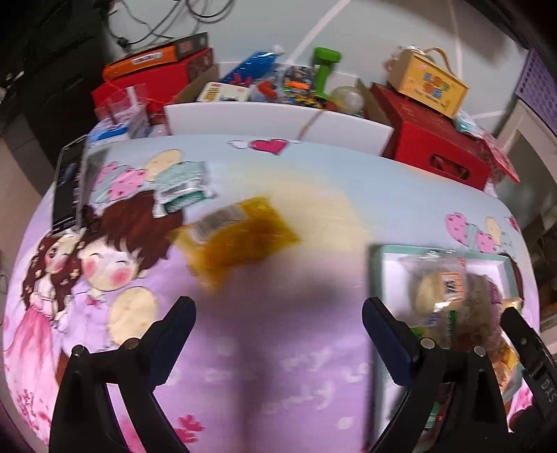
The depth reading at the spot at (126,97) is thirty-three centimetres.
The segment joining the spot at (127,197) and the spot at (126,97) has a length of thirty-four centimetres.
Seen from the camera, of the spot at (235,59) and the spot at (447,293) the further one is the spot at (235,59).
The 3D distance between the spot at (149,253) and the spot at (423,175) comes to forty-two centimetres.
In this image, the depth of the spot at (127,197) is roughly twenty-three centimetres.
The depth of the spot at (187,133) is thirty-three centimetres.
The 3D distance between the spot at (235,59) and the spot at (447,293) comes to sixty-nine centimetres.
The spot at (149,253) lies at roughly twenty centimetres from the camera.
